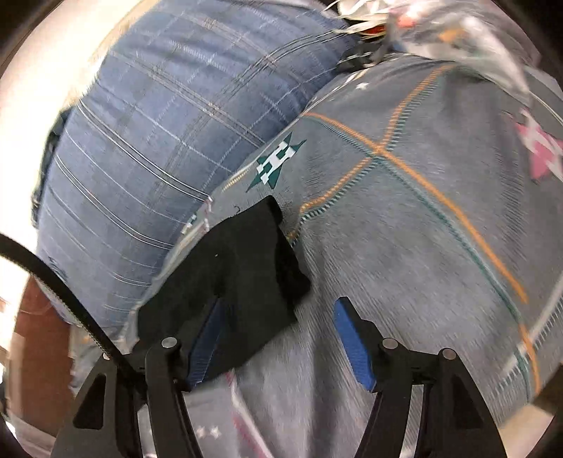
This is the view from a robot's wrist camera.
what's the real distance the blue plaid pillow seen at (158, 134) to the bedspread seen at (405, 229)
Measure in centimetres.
42.4
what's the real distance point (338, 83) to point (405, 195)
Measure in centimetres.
25.5
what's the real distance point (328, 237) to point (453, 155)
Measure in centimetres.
11.4
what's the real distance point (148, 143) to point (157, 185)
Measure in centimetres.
8.9
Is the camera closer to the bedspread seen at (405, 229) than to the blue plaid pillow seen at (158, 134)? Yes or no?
yes
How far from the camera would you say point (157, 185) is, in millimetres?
379
